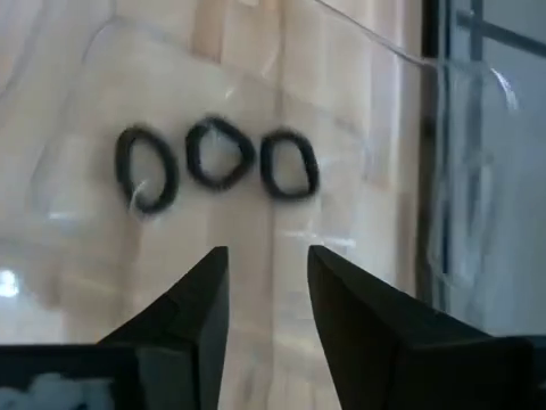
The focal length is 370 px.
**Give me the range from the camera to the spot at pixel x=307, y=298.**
roughly 28.0 centimeters

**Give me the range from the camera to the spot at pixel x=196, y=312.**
roughly 6.5 centimeters

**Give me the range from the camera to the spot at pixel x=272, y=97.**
roughly 27.8 centimeters

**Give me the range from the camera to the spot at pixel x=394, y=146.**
roughly 32.3 centimeters

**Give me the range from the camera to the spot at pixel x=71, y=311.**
roughly 21.3 centimeters

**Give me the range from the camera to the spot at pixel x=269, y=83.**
roughly 27.8 centimeters

